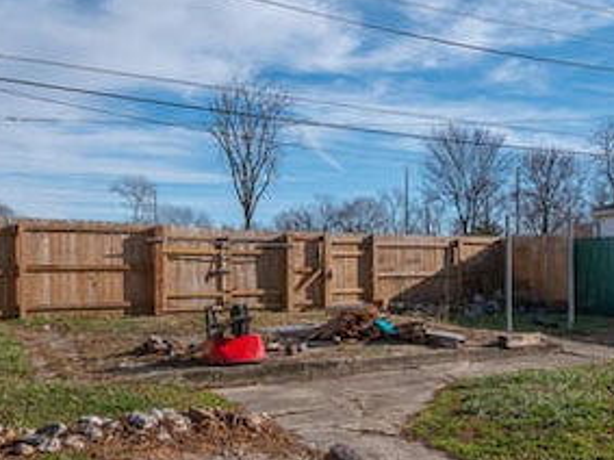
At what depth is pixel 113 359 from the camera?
8.20m

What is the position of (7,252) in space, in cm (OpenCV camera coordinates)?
(-480, 45, 1245)

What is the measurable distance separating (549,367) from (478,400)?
217 cm

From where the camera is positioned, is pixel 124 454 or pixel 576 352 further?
pixel 576 352

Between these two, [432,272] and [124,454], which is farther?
[432,272]

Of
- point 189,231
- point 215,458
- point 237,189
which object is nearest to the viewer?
point 215,458

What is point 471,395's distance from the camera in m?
5.69

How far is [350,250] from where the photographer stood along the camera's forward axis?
14.6 m

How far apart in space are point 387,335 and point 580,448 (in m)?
5.62

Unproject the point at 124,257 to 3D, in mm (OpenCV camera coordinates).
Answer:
(-3151, 554, 13136)

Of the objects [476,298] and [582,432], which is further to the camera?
[476,298]

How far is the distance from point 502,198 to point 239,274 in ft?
73.7

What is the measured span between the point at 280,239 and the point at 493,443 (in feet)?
33.3

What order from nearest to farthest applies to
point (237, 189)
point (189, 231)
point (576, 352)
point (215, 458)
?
point (215, 458)
point (576, 352)
point (189, 231)
point (237, 189)

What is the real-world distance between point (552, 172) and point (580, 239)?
20101 mm

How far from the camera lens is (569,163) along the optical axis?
109ft

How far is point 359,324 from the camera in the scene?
9.58 meters

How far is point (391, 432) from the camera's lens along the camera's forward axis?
4.69 m

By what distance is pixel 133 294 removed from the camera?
43.2 feet

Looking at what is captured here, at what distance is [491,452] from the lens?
156 inches

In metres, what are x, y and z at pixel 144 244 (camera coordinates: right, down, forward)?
(-2.84, 0.32, 13.24)

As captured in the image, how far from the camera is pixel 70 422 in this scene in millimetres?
4876

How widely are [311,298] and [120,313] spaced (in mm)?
3612
